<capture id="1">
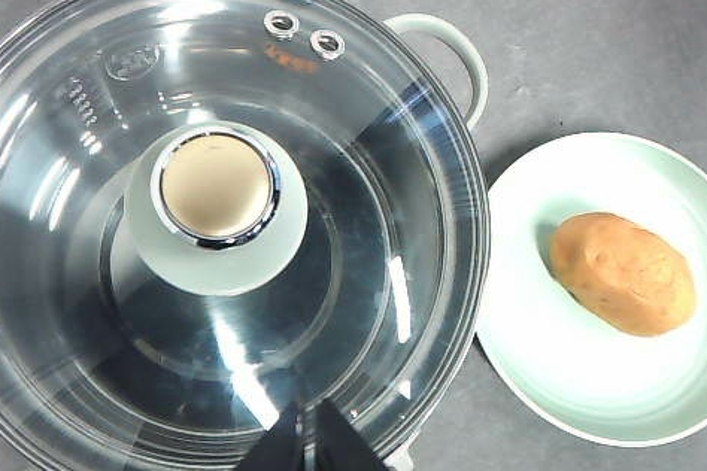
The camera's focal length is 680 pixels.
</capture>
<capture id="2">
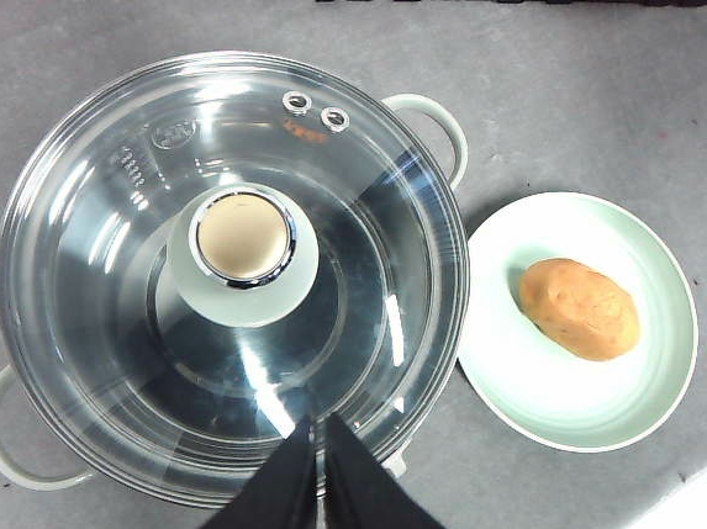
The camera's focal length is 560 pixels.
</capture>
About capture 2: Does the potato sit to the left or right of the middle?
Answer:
Right.
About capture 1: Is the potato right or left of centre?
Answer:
Right.
